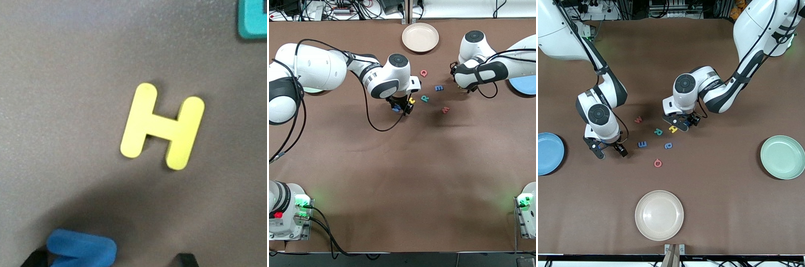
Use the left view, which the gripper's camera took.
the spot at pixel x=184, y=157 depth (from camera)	131 millimeters
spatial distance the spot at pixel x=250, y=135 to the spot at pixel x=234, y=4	55 millimeters
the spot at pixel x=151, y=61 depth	133 millimeters
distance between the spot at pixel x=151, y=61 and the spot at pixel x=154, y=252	88 millimeters
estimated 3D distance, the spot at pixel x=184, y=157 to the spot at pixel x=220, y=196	27 millimeters
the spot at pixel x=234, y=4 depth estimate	130 millimeters
